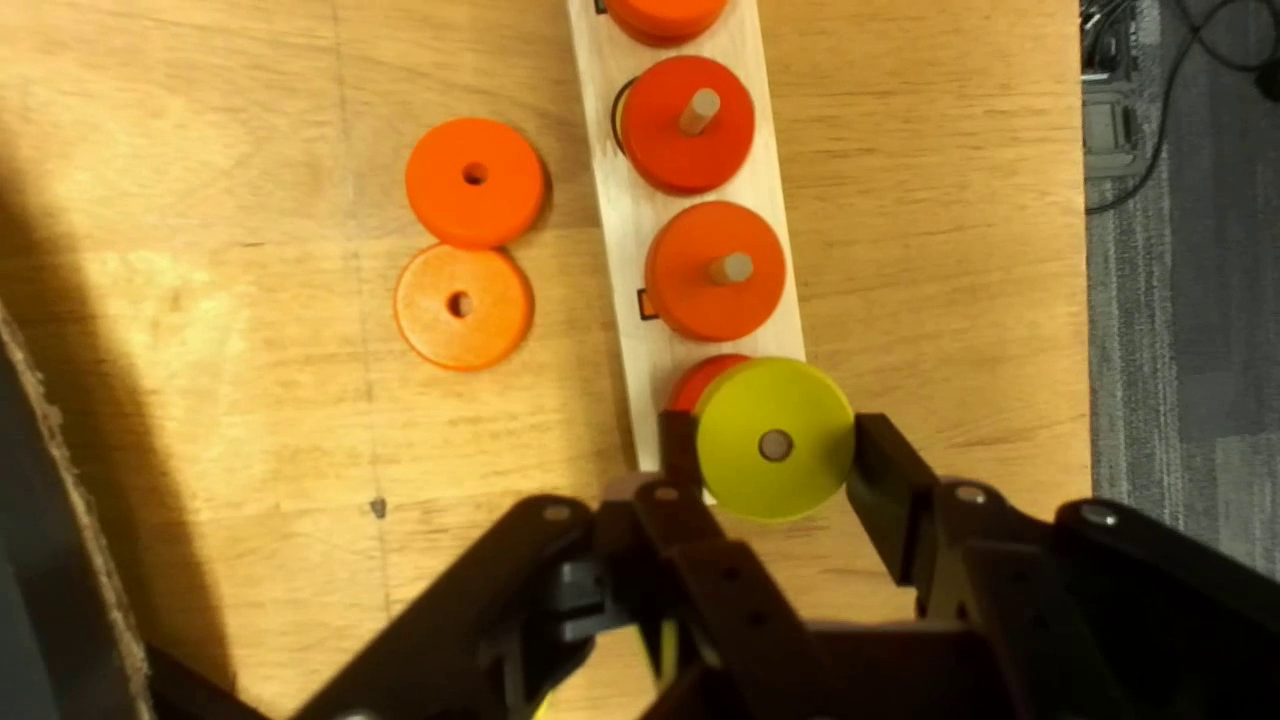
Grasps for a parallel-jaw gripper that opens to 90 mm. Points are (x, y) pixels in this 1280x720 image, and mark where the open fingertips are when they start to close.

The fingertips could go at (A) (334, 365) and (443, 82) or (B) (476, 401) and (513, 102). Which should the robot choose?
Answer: B

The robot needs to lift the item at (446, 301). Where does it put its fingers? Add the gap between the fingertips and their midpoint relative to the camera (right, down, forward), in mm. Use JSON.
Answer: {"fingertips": [[364, 240], [571, 258]], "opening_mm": 58, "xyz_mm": [-50, -33, 211]}

